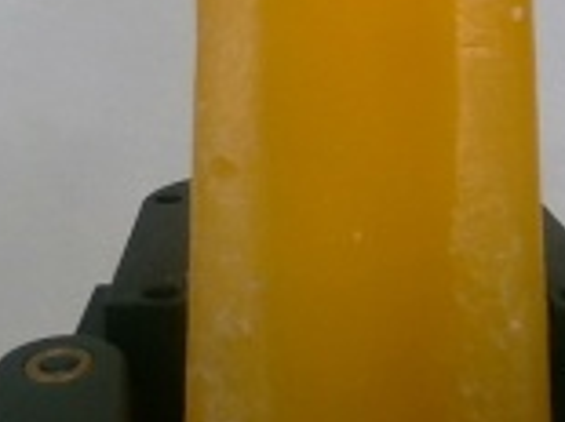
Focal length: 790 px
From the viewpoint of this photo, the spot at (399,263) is 0.07 m away.
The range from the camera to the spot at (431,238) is 0.07 m.
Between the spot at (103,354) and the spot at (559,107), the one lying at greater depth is the spot at (559,107).
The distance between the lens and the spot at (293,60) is 0.08 m.
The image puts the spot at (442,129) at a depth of 0.08 m.
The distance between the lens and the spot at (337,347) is 0.07 m.
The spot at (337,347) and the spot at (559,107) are 0.16 m apart.
